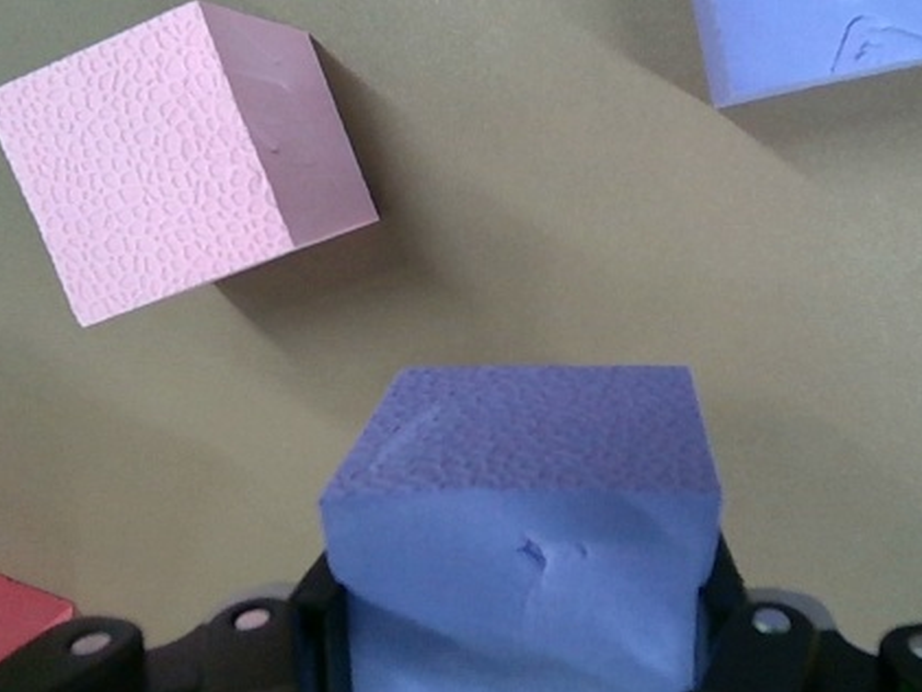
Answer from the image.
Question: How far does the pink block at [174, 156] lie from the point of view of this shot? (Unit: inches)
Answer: 7.7

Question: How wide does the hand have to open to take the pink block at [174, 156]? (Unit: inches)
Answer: 3.3

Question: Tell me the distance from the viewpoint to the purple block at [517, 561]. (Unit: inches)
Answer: 5.0

